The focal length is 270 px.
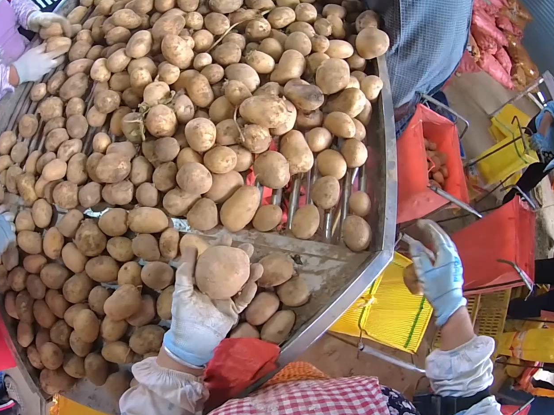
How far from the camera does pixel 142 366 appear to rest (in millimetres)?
266

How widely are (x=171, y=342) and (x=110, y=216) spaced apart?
0.824ft

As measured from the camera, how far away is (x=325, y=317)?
407 mm

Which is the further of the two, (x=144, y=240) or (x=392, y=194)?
(x=392, y=194)

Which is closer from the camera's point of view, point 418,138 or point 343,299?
point 343,299

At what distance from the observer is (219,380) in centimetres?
32.9

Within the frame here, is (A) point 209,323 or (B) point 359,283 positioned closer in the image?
(A) point 209,323

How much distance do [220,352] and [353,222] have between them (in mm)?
306

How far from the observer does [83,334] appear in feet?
1.092

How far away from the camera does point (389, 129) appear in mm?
510

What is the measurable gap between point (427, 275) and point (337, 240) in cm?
19.4

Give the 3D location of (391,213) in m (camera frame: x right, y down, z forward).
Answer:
(0.209, 0.007, 0.468)

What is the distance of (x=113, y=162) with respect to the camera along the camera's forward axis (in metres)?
0.406

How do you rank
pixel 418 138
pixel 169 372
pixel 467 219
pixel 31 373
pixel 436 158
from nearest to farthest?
pixel 169 372 → pixel 31 373 → pixel 418 138 → pixel 436 158 → pixel 467 219

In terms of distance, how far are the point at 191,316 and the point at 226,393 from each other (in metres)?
0.168

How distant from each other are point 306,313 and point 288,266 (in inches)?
3.61

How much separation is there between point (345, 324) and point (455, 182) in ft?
1.915

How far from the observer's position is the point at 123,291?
1.153ft

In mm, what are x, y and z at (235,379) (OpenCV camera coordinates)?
(-51, 243, 329)

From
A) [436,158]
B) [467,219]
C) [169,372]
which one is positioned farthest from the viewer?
[467,219]

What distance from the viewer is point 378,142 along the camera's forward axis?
53.5 cm

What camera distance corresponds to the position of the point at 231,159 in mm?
426

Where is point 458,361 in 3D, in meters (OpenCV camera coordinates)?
(0.260, 0.194, 0.266)
